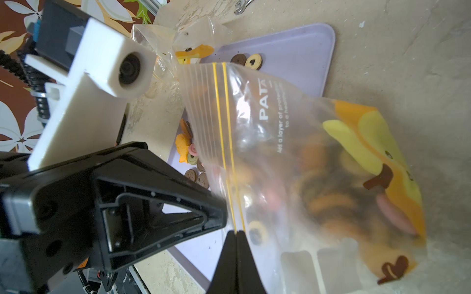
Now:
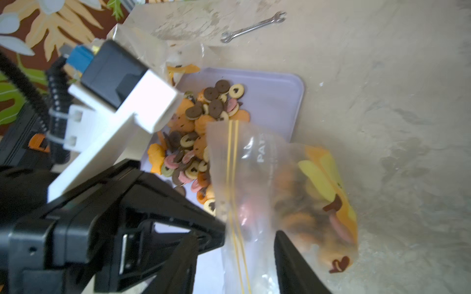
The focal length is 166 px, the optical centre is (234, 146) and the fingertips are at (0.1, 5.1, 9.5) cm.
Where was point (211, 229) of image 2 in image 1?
[206, 206]
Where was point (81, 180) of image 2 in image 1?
[63, 156]
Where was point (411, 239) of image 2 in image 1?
out of view
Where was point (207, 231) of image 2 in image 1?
[201, 209]
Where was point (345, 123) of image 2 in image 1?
[402, 68]
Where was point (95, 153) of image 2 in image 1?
[59, 122]
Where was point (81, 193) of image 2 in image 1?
[58, 166]
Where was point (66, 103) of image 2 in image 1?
[43, 82]
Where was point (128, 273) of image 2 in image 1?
[120, 252]
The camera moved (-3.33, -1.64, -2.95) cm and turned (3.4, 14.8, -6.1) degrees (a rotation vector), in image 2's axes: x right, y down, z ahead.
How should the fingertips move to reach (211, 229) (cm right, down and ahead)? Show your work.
Match in image 1: (206, 206)
Lens distortion: small
Corrected for the turn = (206, 206) rotated by (-3.4, -14.8, 6.1) degrees = (150, 217)
Shift in x = 150 - 211 = -61 px
Pixels from centre = 150 - 234 = -84 px
Depth = (focal length * move right - pixels from centre * move ahead) / shift = (166 * (-3.33) - (-84) * (-2.95)) / (-61) = (-552.78 - 247.8) / (-61) = -800.58 / (-61) = 13.1 cm
Right of the camera ≈ -1.8 cm
Down from the camera ≈ 6.2 cm
From the fingertips = (right, down, depth) - fingertips = (-1.8, 6.2, 13.1) - (0.1, 5.1, 9.5) = (-1.9, 1.1, 3.6) cm
Between the fingers? no
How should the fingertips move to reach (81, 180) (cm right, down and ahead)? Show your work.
Match in image 1: (63, 156)
Lens distortion: small
Corrected for the turn = (63, 156) rotated by (-3.4, -14.8, 6.1) degrees = (-63, 143)
Shift in x = -63 - 81 = -144 px
Pixels from centre = -63 - 234 = -297 px
Depth = (focal length * move right - pixels from centre * move ahead) / shift = (166 * (-3.33) - (-297) * (-2.95)) / (-144) = (-552.78 - 876.15) / (-144) = -1428.93 / (-144) = 9.9 cm
Right of the camera = (x - centre x) * depth / focal length = (81 - 234) * 9.9 / 166 = -9.1 cm
Down from the camera = (y - centre y) * depth / focal length = (180 - 146) * 9.9 / 166 = 2.0 cm
From the fingertips = (right, down, depth) - fingertips = (-9.1, 2.0, 9.9) - (0.1, 5.1, 9.5) = (-9.2, -3.1, 0.4) cm
Between the fingers? no
